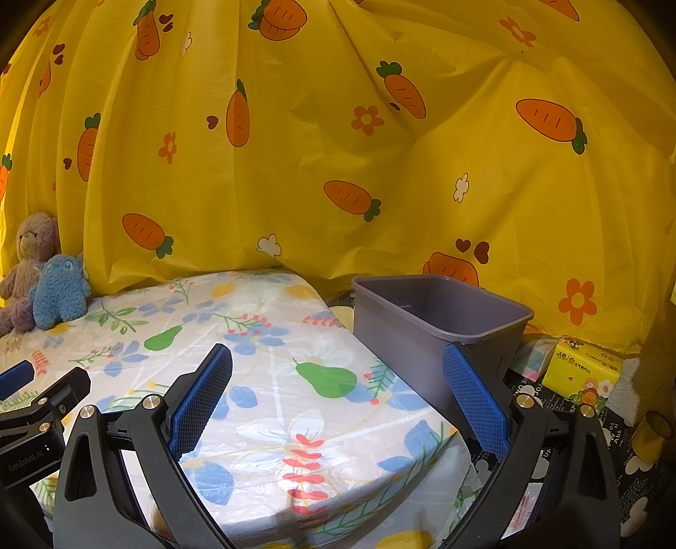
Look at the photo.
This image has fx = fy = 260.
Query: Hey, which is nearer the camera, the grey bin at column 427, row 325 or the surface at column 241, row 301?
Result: That would be the grey bin at column 427, row 325.
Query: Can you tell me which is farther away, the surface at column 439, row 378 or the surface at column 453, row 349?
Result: The surface at column 439, row 378, by depth.
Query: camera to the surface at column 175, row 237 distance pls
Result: Somewhere near 58.5 centimeters.
